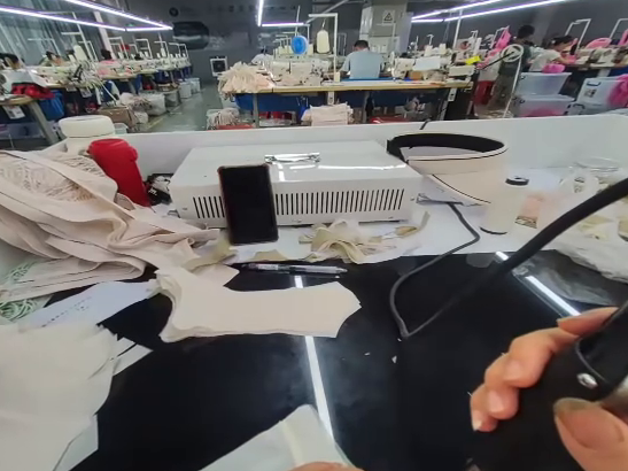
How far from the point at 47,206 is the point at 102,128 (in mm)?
311

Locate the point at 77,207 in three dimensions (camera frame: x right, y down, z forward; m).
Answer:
(-0.328, -0.052, 0.464)

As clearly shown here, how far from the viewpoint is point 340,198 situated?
0.581 metres

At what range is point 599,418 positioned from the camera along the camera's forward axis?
4.62 inches

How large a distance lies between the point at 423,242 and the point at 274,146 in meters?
0.400

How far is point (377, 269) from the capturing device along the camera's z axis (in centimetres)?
50.3

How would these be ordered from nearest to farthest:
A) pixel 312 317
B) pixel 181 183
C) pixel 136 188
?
pixel 312 317, pixel 181 183, pixel 136 188

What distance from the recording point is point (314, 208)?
0.585 m

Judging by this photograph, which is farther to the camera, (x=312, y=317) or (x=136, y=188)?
(x=136, y=188)

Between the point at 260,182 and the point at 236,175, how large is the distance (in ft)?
0.121

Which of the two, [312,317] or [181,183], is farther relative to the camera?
[181,183]

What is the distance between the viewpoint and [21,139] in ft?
10.606

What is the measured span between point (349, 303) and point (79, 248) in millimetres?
372

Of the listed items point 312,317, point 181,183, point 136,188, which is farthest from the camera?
point 136,188

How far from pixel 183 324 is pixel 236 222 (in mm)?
247

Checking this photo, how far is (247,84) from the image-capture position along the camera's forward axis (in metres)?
2.856

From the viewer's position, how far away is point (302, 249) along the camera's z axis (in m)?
0.539

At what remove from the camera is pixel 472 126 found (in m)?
0.734

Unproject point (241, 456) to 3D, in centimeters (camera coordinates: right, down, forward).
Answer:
(-5.3, 21.3, 24.4)

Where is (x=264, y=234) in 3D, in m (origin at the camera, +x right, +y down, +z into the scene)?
(-0.082, -0.002, 0.561)

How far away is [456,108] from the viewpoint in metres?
3.502

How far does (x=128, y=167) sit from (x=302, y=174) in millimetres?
298
